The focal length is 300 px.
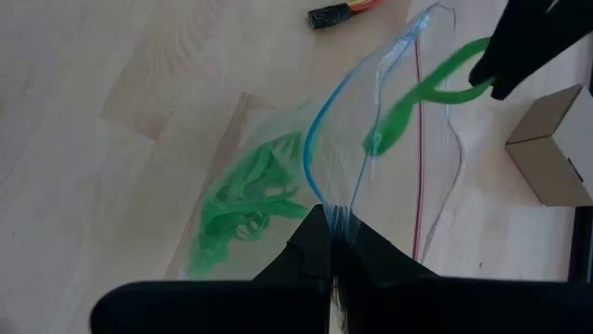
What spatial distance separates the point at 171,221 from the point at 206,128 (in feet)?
0.25

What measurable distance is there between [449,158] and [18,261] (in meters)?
0.38

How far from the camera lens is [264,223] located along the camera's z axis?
0.798ft

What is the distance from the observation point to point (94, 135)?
209 millimetres

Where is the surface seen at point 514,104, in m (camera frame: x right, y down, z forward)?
(0.279, -0.083, 0.387)

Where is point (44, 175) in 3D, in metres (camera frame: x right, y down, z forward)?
(-0.167, 0.005, 0.196)

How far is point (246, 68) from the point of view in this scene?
0.26m

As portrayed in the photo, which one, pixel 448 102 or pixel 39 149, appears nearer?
pixel 39 149

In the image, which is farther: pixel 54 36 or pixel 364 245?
pixel 54 36

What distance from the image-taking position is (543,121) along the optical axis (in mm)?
353

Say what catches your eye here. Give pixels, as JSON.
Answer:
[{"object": "single green rubber band", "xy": [431, 88]}]

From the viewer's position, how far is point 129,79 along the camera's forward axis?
0.726ft

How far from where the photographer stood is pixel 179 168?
0.745ft

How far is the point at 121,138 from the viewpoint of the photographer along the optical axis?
21.5cm

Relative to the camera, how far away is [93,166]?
0.677ft

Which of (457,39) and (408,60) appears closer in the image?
(408,60)

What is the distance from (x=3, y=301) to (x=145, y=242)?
8.2cm

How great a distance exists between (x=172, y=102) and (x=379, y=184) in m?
0.20
